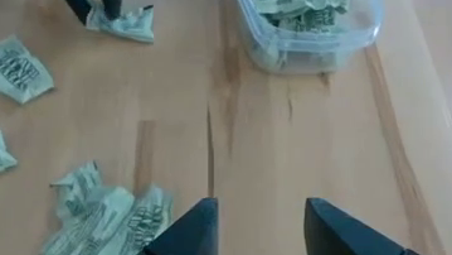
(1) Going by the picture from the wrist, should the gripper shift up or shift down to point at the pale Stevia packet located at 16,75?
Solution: up
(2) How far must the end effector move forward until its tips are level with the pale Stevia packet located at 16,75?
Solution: ~16.0 cm
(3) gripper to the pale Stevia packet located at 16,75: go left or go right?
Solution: left
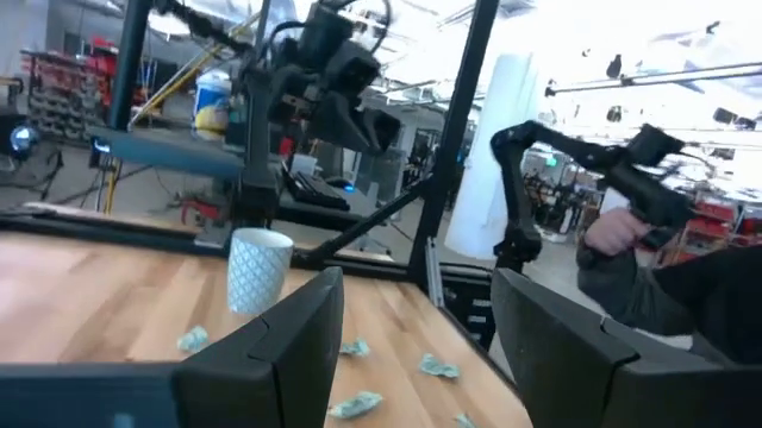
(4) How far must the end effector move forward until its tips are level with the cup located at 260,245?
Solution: ~34.9 cm
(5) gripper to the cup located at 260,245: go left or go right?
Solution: left
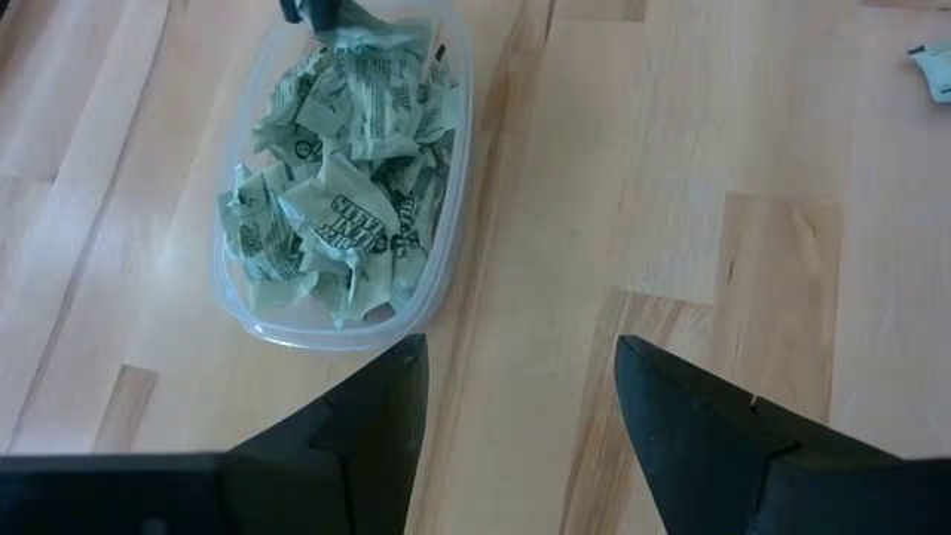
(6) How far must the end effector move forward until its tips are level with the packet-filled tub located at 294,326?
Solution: ~6.8 cm
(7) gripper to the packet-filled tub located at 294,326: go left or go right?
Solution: left
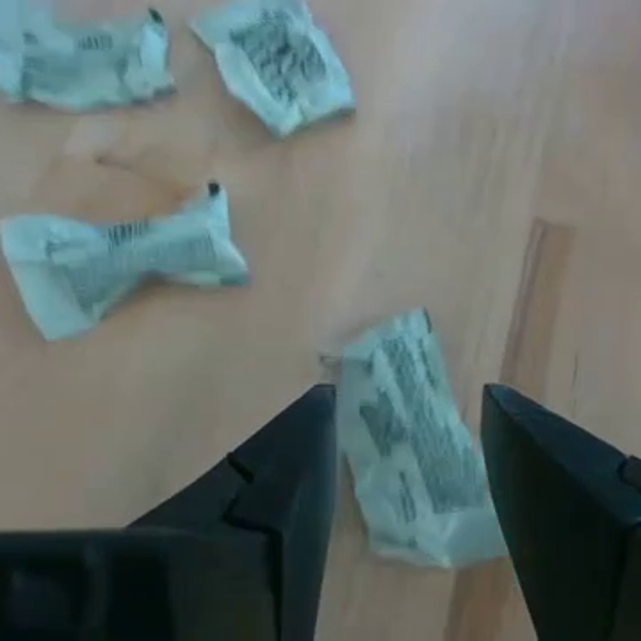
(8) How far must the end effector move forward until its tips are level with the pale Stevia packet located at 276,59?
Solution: ~8.2 cm
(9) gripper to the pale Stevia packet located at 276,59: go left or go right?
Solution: left
